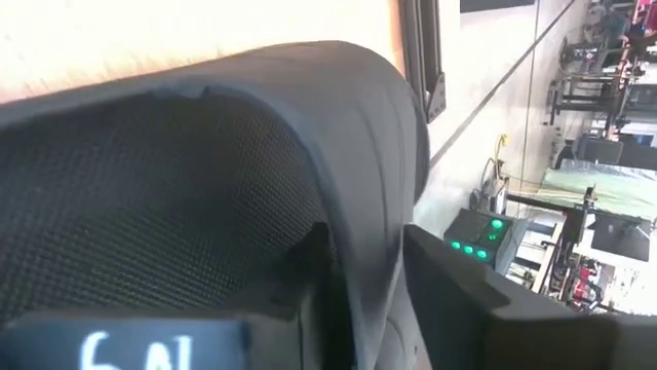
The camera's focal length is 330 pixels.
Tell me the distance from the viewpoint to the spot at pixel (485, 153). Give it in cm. 337.2
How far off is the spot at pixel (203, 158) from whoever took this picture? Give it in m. 0.147
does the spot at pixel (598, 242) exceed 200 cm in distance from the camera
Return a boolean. true
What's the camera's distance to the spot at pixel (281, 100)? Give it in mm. 70
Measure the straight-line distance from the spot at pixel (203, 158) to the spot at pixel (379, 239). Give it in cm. 9.3
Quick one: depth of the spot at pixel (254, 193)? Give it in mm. 156
